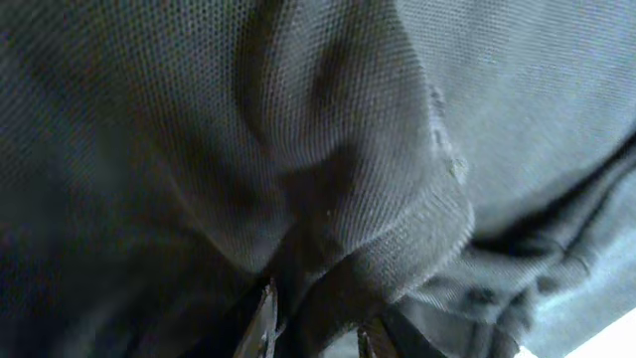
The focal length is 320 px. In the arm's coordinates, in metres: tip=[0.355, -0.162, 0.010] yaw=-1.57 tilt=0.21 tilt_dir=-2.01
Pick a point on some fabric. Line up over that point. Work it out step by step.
Fabric: pixel (296, 142)
Spot straight below the gripper: (315, 294)
Offset right in the picture: about -0.004 m
Offset up in the picture: about 0.048 m
Picture right, in the arm's axes = (cos(yaw), sin(yaw)) = (cos(-1.57), sin(-1.57)) = (0.001, -1.000)
Picture up, in the arm's axes = (-sin(yaw), cos(yaw)) = (1.000, 0.001)
Move = offset right * picture right + offset up * picture up = -0.004 * (0.001, -1.000) + 0.048 * (1.000, 0.001) = (0.048, 0.004) m
New position = tip + move = (0.355, -0.162) + (0.048, 0.004) = (0.403, -0.158) m
Distance to move = sqrt(0.048^2 + 0.004^2) = 0.048 m
Lined up to begin with (within 0.02 m)? 0.048 >= 0.02, so no
